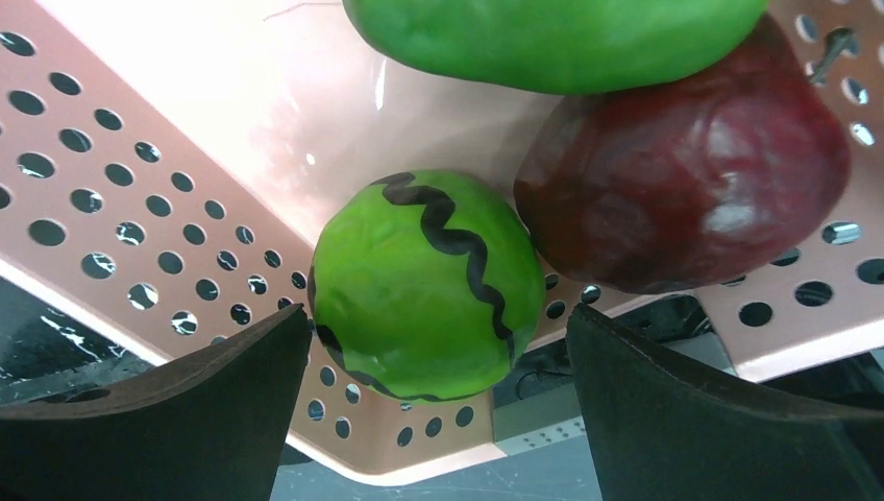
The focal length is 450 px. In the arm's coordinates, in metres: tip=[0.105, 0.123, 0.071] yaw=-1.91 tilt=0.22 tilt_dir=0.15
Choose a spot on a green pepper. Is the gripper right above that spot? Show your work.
Green pepper: at (541, 46)
Going straight down, the gripper lands at: (436, 313)
Error right in the image ≈ 0.022 m
Error up in the image ≈ 0.085 m
Image right, in the arm's axes = (cos(yaw), sin(yaw)) = (cos(-1.91), sin(-1.91)) = (-0.333, -0.943)
Image up, in the arm's axes = (-sin(yaw), cos(yaw)) = (0.943, -0.333)
Move = error right * image right + error up * image up = 0.022 * (-0.333, -0.943) + 0.085 * (0.943, -0.333) = (0.073, -0.049) m
New position = tip + move = (0.105, 0.123) + (0.073, -0.049) = (0.178, 0.074) m
Length of the move = sqrt(0.073^2 + (-0.049)^2) = 0.088 m
Lined up (within 0.02 m)? 0.088 >= 0.02, so no
